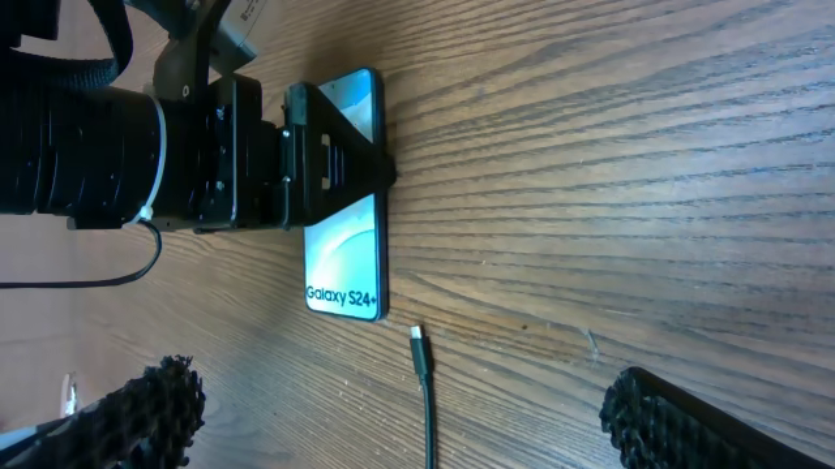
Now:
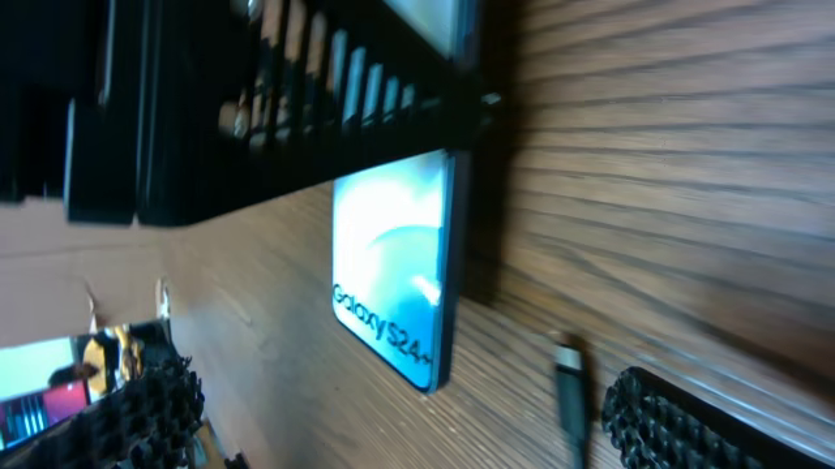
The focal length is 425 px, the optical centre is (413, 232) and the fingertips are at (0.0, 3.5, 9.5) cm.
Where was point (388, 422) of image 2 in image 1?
[316, 424]
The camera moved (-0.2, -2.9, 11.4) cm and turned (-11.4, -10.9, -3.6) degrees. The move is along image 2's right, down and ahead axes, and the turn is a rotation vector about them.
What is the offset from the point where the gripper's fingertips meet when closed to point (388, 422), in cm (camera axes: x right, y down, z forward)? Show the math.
Match in image 1: (316, 424)
Lens distortion: small
With the camera's turn undone = (316, 424) rotated by (11.4, 10.9, 3.6) degrees = (394, 322)
Shift in y = 322 - 422 = -100 px
Pixels from centre = 322 - 232 = 90 px
Depth = (focal length × move down - pixels from centre × move ahead) / shift = (425 × (-2.9) - 90 × 11.4) / (-100) = (-1232.5 - 1026) / (-100) = -2258.5 / (-100) = 22.6 cm
Right of the camera = (x - centre x) × depth / focal length = (388 - 413) × 22.6 / 425 = -1.3 cm
Down from the camera = (y - centre y) × depth / focal length = (422 - 232) × 22.6 / 425 = 10.1 cm
From the fingertips = (right, down, depth) - fingertips = (-1.3, 10.1, 22.6) - (0.0, 3.5, 9.5) = (-1.3, 6.6, 13.1) cm
Would the fingertips close on that exact spot? no
